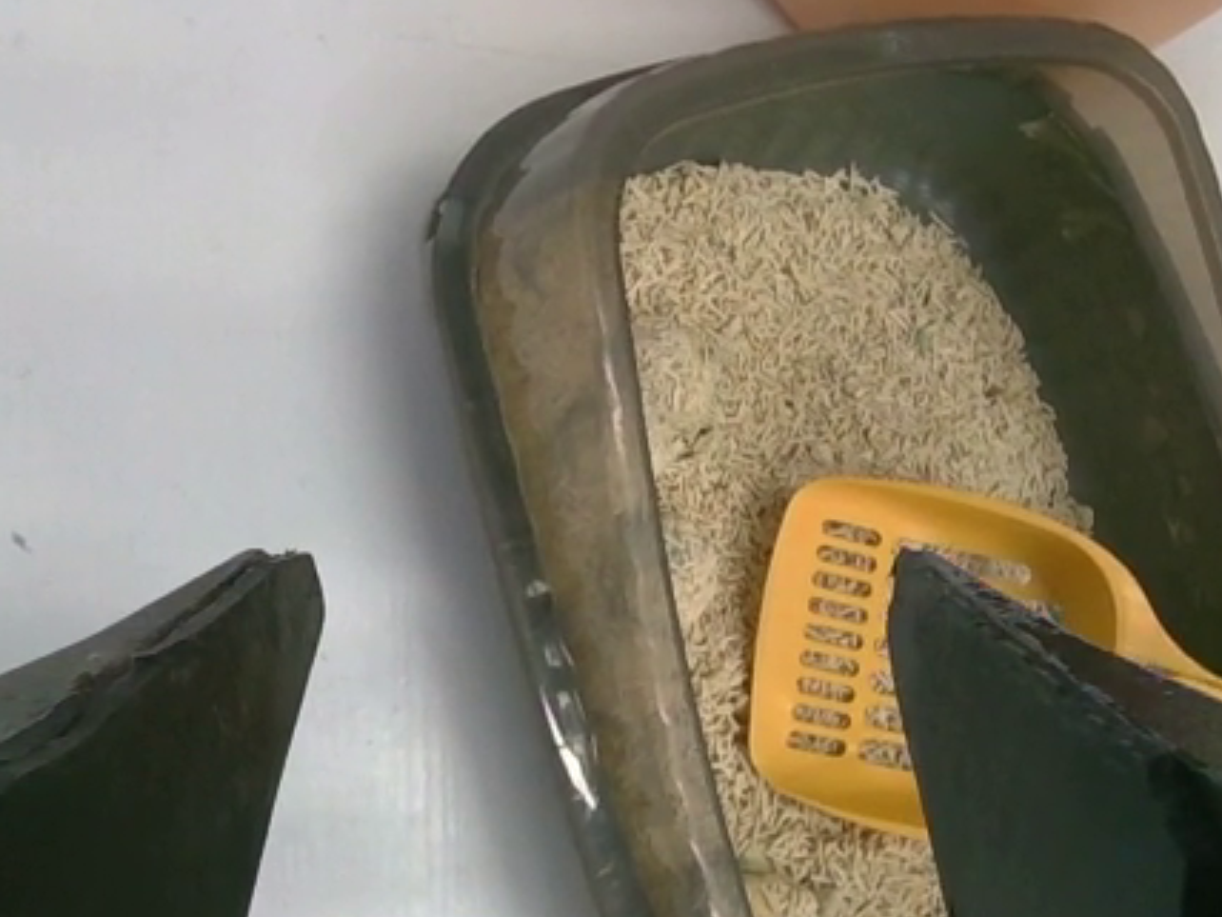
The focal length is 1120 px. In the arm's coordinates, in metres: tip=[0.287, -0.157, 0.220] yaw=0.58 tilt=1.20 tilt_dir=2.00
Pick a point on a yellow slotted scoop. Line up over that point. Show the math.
Yellow slotted scoop: at (829, 744)
Where the gripper would land: (353, 683)
Gap right in the image ≈ 0.147 m
Gap up in the image ≈ -0.015 m
Image right, in the arm's axes = (cos(yaw), sin(yaw)) = (cos(0.58), sin(0.58)) = (0.836, 0.548)
Image up, in the arm's axes = (-sin(yaw), cos(yaw)) = (-0.548, 0.836)
Move = gap right * image right + gap up * image up = 0.147 * (0.836, 0.548) + (-0.015) * (-0.548, 0.836) = (0.131, 0.068) m
Goal = tip + move = (0.287, -0.157) + (0.131, 0.068) = (0.418, -0.089) m
Distance to move = sqrt(0.131^2 + 0.068^2) = 0.148 m
Already lined up (within 0.02 m)? 0.148 >= 0.02, so no
